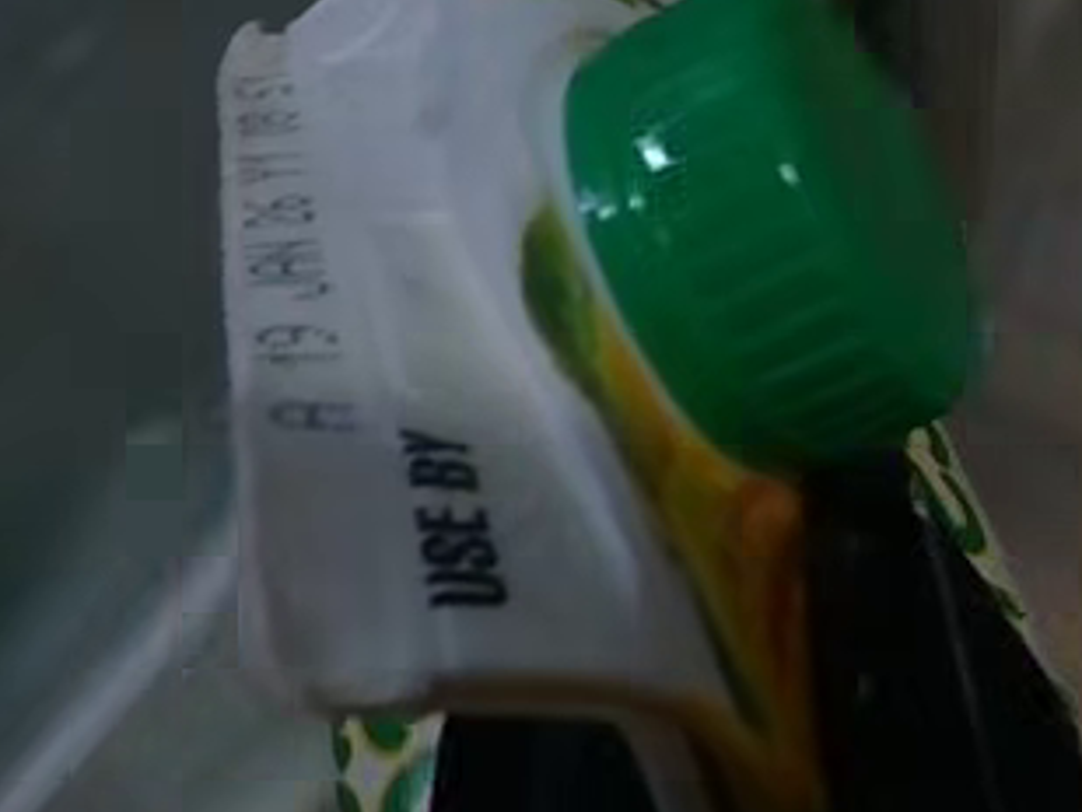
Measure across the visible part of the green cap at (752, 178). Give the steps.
Physical size ≈ 2.4 cm
Opposite edges: (675, 6), (875, 449)
Size in the image = √((875 - 675)² + (449 - 6)²) = 486 px
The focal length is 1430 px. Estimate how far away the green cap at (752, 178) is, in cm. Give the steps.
Depth = focal length · physical size / size in the image = 1430 · 2.4 / 486 = 7.1 cm
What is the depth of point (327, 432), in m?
0.064
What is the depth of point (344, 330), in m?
0.068
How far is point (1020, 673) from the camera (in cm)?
6.8
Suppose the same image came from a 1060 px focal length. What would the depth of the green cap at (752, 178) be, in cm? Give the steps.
Depth = focal length · physical size / size in the image = 1060 · 2.4 / 486 = 5.2 cm
